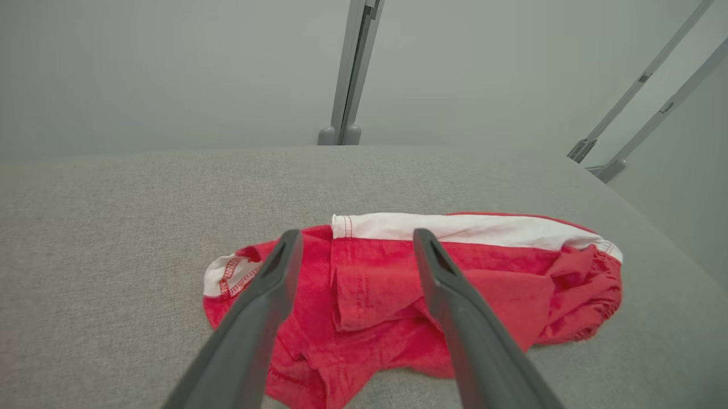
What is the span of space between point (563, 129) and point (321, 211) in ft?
3.629

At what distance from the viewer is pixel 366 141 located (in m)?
0.765

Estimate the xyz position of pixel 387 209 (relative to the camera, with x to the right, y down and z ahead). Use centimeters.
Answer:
(2.7, 1.3, 31.5)

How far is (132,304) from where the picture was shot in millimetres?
188

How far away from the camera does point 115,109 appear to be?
479mm

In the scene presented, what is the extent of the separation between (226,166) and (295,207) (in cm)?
10.6

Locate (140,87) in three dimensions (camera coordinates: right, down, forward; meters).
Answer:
(-0.382, -0.192, 0.470)

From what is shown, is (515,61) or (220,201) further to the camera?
(515,61)

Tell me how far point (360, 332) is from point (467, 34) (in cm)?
68.1

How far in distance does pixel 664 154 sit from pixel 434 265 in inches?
51.59

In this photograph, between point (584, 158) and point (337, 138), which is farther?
point (584, 158)

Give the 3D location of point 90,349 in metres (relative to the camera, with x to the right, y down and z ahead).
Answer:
(-0.168, 0.094, 0.164)

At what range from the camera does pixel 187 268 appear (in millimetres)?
216

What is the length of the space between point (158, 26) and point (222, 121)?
186 millimetres

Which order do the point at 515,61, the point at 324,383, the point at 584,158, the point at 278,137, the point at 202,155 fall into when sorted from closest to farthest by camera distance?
the point at 324,383 < the point at 202,155 < the point at 278,137 < the point at 515,61 < the point at 584,158

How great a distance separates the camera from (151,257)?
0.217 meters

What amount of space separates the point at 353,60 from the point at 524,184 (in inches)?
16.11

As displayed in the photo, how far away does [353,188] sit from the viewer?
0.334 meters

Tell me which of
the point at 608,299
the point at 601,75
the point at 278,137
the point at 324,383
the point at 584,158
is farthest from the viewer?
the point at 584,158

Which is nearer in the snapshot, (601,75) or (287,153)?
(287,153)

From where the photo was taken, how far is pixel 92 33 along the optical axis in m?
0.395

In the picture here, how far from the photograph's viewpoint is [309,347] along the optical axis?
0.594 feet

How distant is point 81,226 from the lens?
0.224 metres
